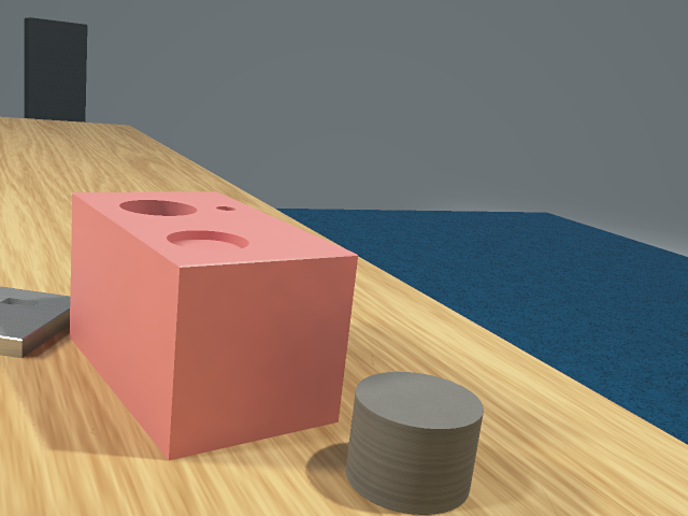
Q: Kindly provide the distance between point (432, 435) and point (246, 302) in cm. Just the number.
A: 7.8
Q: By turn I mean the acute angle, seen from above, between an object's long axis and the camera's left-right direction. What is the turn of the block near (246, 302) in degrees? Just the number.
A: 55
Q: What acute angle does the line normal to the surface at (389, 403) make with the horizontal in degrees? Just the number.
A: 90
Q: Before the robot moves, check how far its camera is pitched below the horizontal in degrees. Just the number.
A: 14
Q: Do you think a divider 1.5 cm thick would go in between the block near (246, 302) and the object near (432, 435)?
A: yes
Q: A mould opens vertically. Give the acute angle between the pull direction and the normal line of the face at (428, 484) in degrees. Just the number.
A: 90
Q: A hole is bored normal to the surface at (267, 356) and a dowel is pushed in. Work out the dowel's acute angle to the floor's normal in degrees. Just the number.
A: 90
